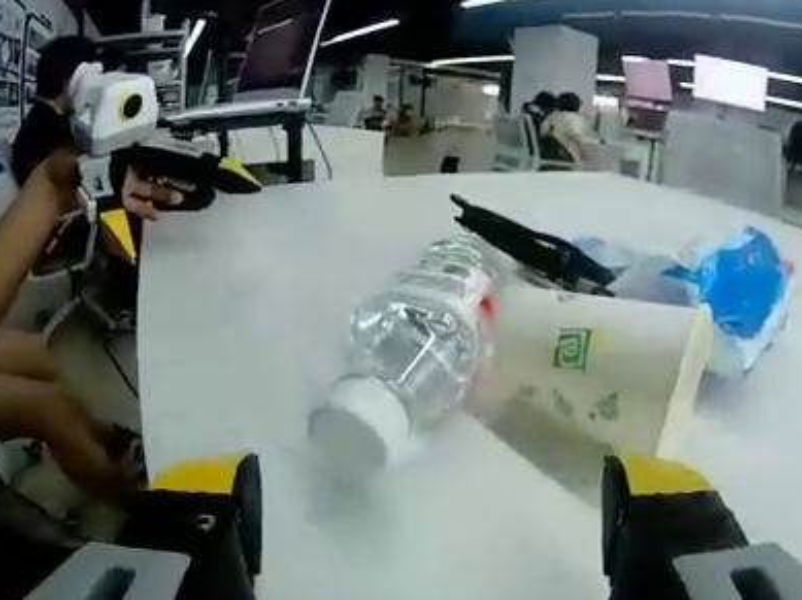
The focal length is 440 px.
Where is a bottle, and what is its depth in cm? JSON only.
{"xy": [417, 351], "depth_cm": 17.6}
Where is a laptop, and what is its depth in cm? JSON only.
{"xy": [281, 46], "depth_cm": 75.4}
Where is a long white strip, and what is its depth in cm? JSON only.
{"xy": [477, 1], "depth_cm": 444.8}
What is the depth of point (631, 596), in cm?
6.2
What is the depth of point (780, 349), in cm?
25.0
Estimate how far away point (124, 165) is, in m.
0.318
